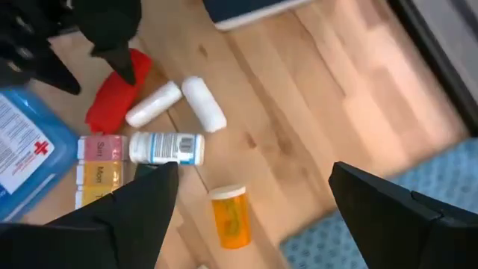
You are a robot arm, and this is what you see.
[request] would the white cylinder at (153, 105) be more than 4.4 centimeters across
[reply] No.
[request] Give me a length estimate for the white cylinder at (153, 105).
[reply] 8.0 centimeters.
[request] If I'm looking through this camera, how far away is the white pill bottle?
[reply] 28.5 centimeters.
